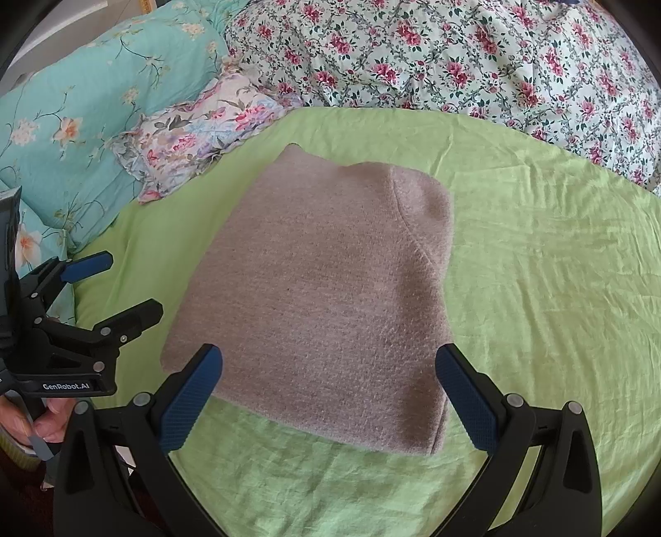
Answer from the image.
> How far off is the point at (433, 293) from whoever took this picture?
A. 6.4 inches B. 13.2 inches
A.
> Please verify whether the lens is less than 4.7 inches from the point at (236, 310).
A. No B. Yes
A.
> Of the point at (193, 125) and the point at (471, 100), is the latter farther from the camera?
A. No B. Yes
A.
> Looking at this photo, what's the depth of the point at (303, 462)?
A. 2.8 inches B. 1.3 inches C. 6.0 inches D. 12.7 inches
C.
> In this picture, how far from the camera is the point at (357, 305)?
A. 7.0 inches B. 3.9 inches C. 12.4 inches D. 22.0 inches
A.
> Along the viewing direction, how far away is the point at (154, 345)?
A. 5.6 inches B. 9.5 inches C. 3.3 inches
B.
